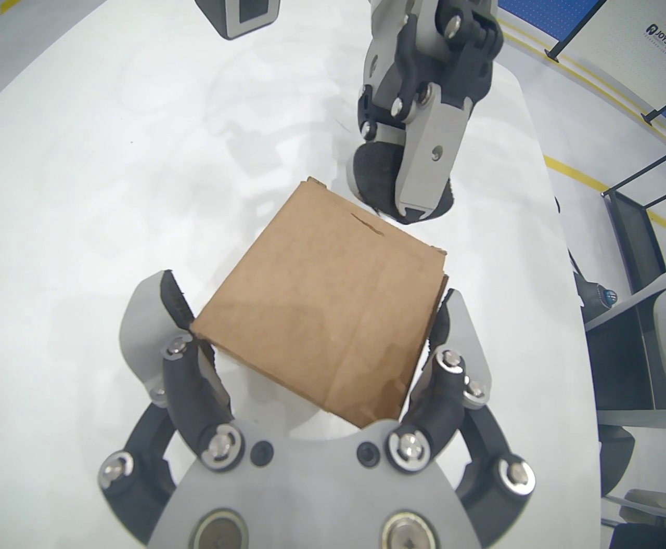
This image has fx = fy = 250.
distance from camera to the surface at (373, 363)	0.09 m
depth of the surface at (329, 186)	0.22 m
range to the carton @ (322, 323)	0.09 m
